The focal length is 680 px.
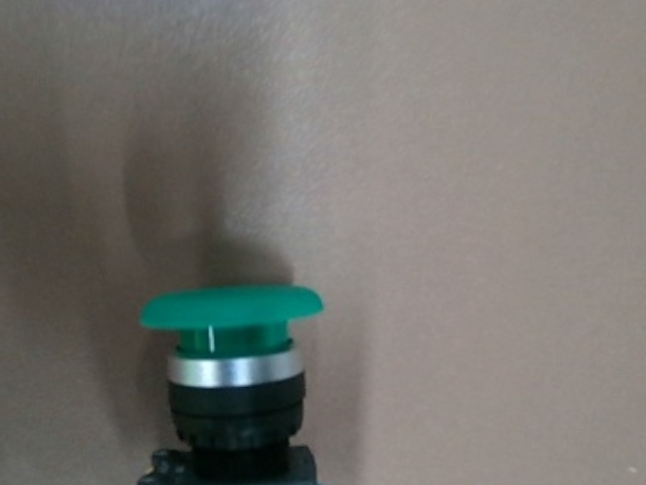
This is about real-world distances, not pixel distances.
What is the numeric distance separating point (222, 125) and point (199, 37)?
19mm

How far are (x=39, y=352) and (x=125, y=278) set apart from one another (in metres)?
0.026

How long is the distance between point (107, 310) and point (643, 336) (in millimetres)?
149

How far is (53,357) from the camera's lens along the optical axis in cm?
15.5

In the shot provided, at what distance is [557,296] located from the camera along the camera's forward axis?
187 millimetres

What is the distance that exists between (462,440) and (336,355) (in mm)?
47

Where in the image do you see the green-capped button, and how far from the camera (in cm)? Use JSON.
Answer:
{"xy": [232, 313], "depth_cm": 13.1}

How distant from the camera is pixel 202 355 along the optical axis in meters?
0.133

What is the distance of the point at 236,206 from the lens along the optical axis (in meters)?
0.159

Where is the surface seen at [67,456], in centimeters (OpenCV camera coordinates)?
(-6.2, 5.2, 16.0)

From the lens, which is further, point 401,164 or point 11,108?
point 401,164

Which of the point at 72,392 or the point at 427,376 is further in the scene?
the point at 427,376

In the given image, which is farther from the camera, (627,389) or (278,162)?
(627,389)

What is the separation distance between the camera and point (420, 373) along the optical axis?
0.181 meters

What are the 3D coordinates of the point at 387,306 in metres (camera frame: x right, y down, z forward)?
(0.016, 0.017, 0.174)

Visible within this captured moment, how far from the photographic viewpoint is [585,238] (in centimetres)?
18.5

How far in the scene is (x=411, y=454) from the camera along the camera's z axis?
0.185 metres

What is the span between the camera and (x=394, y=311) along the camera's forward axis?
175 mm
